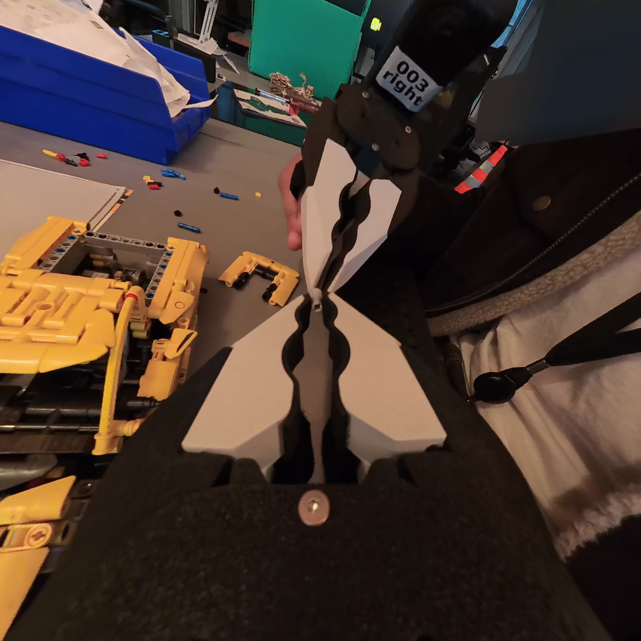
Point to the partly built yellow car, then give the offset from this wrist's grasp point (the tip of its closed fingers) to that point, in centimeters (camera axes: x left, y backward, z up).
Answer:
(86, 312), offset (12.0, 1.5, -1.0)

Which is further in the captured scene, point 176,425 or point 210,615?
point 176,425

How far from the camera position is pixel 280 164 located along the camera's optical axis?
1.730ft

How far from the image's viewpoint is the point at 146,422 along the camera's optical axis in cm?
6.9

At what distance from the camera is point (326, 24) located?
94.5 centimetres

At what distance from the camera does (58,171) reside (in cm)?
31.4

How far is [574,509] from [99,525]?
302 mm

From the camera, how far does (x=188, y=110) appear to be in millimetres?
424

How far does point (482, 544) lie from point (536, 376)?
279mm

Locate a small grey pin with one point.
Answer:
(316, 302)

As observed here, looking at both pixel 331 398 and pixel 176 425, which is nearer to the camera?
pixel 176 425

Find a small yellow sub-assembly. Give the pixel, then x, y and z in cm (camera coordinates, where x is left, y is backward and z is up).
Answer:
[266,261], at (6.1, -30.4, 6.7)

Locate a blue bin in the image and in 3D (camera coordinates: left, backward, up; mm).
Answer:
[86,97], at (283, -326, 270)

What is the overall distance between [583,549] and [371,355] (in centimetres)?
20.6

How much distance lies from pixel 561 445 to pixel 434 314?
17.9 cm

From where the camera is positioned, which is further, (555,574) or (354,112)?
(354,112)

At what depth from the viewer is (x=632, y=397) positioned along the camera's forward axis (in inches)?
7.42

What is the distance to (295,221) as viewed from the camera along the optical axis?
0.201m

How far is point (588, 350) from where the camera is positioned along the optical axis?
215 millimetres

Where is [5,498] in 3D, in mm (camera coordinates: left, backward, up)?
(125, -106, -70)

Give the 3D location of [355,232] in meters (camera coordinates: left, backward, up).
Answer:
(-0.023, -0.175, 0.057)
